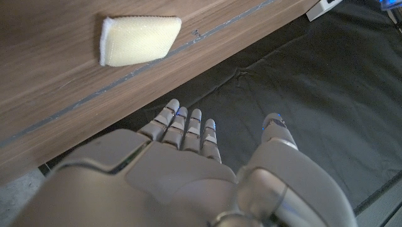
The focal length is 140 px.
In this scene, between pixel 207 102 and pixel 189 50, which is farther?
pixel 207 102

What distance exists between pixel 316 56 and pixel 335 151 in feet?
1.31

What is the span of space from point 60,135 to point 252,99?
614 mm

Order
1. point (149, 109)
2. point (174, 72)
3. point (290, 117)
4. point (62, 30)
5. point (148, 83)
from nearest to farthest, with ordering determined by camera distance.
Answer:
point (62, 30) < point (148, 83) < point (174, 72) < point (149, 109) < point (290, 117)

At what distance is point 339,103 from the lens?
62.6 cm

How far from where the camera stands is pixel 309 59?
62.4 cm

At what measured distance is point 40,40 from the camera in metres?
0.13

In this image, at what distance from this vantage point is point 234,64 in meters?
0.58

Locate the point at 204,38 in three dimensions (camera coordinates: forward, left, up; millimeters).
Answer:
(313, -2, 166)

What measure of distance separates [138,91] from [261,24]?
0.43 m

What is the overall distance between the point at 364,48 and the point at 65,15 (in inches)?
41.37

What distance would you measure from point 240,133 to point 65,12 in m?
0.54

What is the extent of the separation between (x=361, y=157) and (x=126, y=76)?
3.162 ft

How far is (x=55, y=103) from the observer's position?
223mm

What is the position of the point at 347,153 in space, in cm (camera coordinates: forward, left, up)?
(62.6, -64.9, -14.5)

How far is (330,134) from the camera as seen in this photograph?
24.31 inches

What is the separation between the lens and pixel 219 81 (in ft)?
1.85

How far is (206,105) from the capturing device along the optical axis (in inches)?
21.83

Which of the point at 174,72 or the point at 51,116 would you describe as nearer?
the point at 51,116

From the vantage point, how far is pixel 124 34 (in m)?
0.16

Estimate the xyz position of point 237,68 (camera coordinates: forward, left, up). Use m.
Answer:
(0.578, -0.142, 0.191)

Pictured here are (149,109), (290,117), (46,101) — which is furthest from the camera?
(290,117)

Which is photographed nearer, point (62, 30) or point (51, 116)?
point (62, 30)
